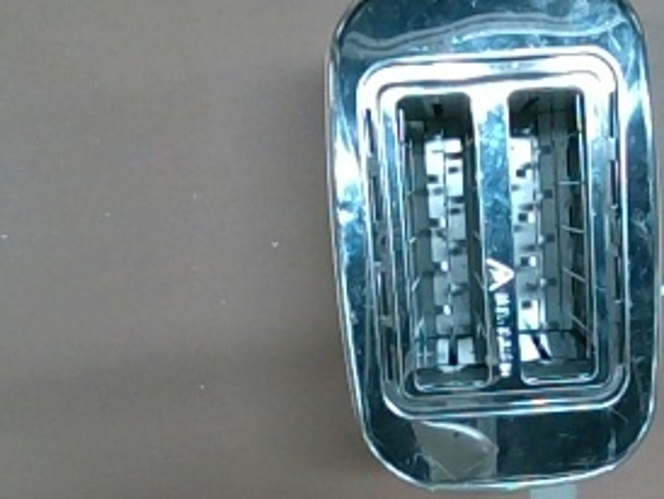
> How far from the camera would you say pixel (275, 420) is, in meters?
The distance between the lens and pixel (275, 420) is 0.647 m.
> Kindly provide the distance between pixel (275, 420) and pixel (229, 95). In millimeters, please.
Taking depth into account, pixel (275, 420) and pixel (229, 95) are 217 mm apart.
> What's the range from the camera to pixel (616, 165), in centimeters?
The camera sees pixel (616, 165) at a depth of 43.7 cm.
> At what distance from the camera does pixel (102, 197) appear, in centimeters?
The estimated depth of pixel (102, 197) from the camera is 65.1 cm.
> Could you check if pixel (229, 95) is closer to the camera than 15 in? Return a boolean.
false
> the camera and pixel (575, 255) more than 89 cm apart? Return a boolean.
false
